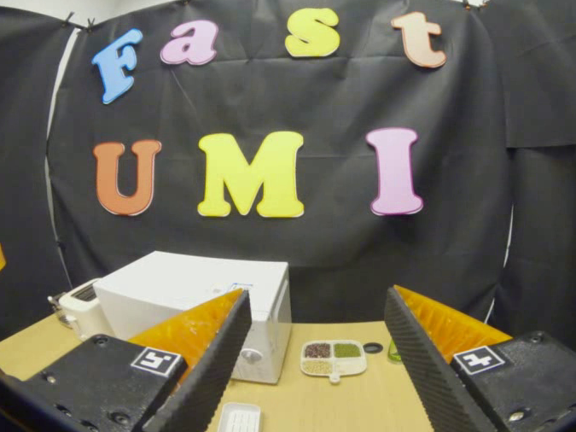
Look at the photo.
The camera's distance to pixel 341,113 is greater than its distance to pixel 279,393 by 33.2 cm.
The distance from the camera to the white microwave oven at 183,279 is 61.2 cm.
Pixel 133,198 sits 94.7 cm from the camera.
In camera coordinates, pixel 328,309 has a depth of 92.2 cm.
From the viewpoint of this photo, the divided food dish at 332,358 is 60.2 cm away.
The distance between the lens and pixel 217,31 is 78.2 cm.
